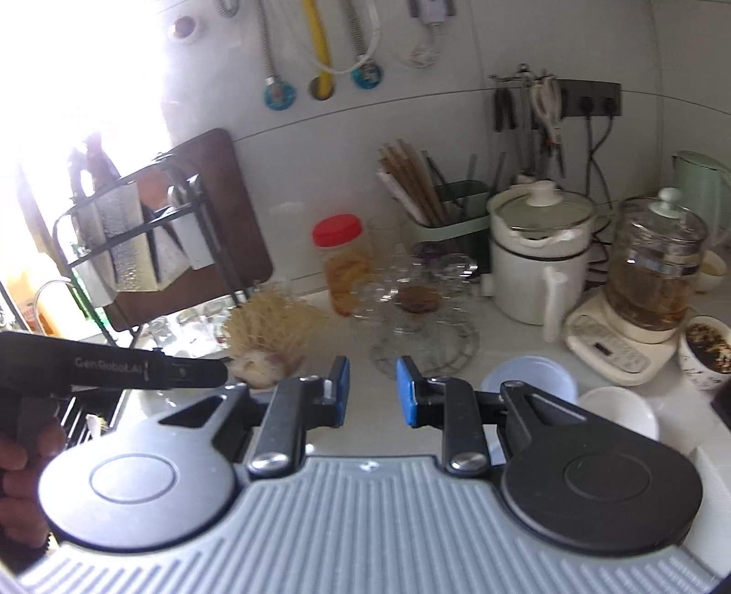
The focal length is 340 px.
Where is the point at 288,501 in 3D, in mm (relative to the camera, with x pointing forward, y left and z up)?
(45, 13, -36)

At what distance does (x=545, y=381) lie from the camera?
0.381m

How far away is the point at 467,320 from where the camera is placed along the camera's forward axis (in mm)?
544

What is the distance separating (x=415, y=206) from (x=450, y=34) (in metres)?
0.345

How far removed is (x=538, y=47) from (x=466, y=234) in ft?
1.464

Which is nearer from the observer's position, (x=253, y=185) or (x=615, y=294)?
(x=615, y=294)

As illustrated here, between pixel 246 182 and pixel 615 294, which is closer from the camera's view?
pixel 615 294

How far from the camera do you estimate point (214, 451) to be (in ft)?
0.180

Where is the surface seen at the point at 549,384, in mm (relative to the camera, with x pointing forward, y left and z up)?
(375, -230, -133)

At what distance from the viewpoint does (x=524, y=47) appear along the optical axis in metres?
0.508

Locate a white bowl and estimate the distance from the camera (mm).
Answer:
[617, 411], 309 mm

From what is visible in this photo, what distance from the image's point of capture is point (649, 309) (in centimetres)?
34.0

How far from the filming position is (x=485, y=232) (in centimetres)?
57.4

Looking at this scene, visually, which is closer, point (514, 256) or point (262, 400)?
point (262, 400)

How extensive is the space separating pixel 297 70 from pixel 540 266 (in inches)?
19.56

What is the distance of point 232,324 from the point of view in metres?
0.478

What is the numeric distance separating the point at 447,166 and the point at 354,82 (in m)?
0.237

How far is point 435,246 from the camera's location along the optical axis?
0.516 metres
